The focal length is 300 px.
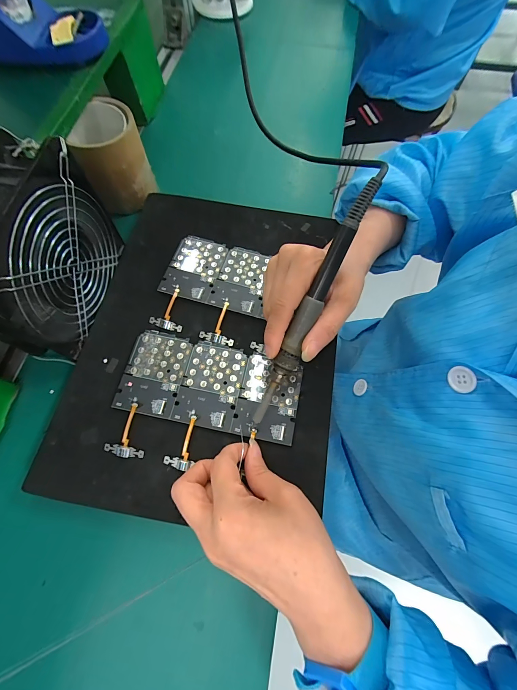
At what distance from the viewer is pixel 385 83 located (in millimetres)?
712

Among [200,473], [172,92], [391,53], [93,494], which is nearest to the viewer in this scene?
[200,473]

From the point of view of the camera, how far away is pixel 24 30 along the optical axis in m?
0.306

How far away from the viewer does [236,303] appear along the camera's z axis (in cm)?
31.3

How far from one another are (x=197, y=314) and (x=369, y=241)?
0.600 ft

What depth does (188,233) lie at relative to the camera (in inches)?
13.82

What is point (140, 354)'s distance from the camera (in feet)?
0.953

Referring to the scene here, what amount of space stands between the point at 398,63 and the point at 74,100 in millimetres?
708

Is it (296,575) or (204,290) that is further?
(204,290)

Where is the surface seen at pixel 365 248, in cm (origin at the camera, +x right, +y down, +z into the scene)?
(9.9, -8.9, 27.7)

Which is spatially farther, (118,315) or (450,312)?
(118,315)

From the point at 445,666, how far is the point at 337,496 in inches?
8.81

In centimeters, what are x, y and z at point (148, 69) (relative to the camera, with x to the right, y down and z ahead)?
(-16.0, -40.2, 43.4)

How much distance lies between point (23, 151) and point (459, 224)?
0.390 meters

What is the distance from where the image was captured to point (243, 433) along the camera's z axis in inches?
10.47

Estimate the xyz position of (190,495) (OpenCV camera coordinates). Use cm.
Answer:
(-4.7, 10.4, 20.6)

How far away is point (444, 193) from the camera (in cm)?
29.2

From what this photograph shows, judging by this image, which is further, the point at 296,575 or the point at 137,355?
the point at 137,355

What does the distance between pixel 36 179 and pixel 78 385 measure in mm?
174

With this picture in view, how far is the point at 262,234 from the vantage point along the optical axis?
14.16 inches

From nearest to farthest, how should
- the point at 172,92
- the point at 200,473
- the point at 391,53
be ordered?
the point at 200,473 → the point at 172,92 → the point at 391,53

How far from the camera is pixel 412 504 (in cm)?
25.7

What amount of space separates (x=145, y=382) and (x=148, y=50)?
477mm
